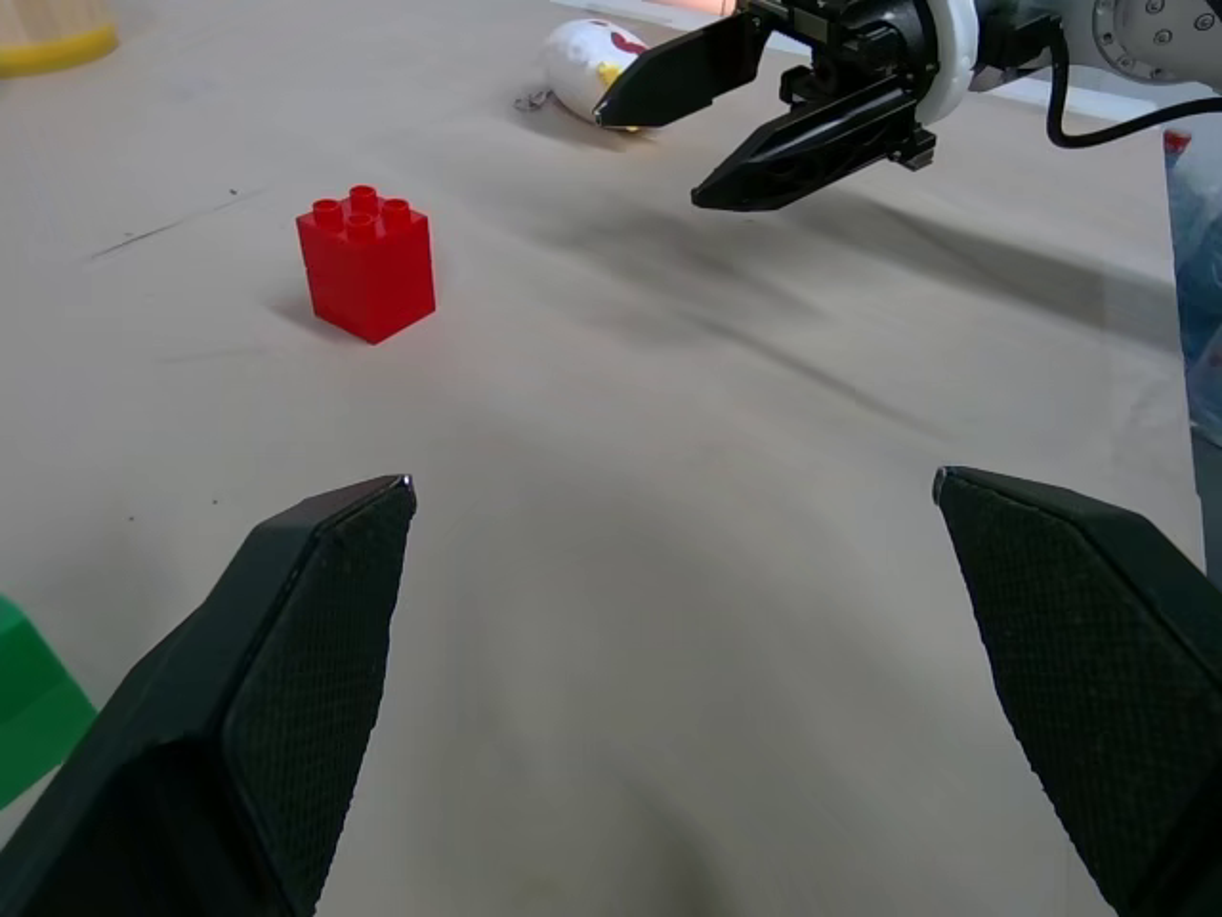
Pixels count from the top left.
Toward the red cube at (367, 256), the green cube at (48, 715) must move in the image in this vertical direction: up.
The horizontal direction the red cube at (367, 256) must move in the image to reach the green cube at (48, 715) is left.
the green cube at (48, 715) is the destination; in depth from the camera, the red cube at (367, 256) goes closer
